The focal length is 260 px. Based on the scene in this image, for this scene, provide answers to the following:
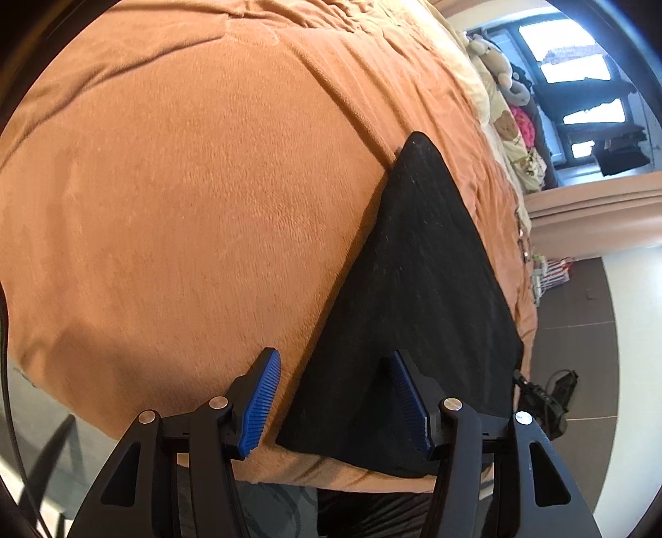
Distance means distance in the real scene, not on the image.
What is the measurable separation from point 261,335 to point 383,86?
0.297 metres

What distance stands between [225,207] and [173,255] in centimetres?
3.4

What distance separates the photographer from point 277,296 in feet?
0.400

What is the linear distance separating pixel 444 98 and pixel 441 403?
595mm

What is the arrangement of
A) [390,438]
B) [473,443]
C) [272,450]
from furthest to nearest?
1. [390,438]
2. [272,450]
3. [473,443]

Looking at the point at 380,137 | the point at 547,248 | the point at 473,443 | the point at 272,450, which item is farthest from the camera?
the point at 547,248

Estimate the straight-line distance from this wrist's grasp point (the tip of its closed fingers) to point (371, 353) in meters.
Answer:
0.023

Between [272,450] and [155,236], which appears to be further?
[272,450]

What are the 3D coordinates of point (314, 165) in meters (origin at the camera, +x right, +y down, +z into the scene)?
(-0.011, -0.077, 0.150)

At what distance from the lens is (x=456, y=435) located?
59 millimetres

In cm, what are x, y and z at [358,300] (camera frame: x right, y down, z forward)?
(1.5, 0.7, 13.8)

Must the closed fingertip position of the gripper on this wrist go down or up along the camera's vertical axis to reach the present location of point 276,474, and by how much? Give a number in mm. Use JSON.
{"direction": "down", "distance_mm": 65}

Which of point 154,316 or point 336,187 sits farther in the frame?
point 336,187

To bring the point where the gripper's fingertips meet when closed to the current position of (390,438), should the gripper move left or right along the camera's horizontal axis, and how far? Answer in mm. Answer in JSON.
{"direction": "right", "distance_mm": 37}

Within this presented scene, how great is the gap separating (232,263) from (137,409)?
0.076 meters

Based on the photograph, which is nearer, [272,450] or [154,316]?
[154,316]

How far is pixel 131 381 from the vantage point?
7.1 cm

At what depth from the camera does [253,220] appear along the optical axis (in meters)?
0.118

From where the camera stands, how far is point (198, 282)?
0.097 m

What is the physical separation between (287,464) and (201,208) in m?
0.134

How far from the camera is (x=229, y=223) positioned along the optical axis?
0.109 metres

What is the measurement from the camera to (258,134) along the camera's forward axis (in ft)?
0.409

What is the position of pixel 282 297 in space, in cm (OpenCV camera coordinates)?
(-2.4, 0.5, 12.3)

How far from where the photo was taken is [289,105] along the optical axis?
0.468 feet

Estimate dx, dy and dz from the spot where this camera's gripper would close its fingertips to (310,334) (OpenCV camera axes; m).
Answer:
(-0.011, -0.010, 0.001)

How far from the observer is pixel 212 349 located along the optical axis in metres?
0.097

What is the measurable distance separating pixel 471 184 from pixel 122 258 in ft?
1.638
